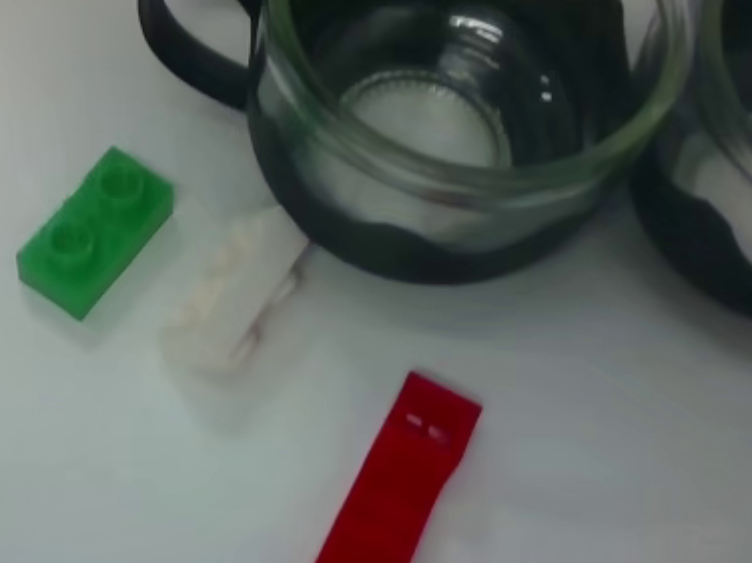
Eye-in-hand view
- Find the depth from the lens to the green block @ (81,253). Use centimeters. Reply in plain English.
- It's roughly 23.8 centimeters from the lens.
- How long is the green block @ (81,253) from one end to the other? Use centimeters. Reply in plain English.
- I make the green block @ (81,253) about 3.2 centimeters.
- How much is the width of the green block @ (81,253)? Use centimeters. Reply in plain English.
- That'd be about 1.8 centimeters.
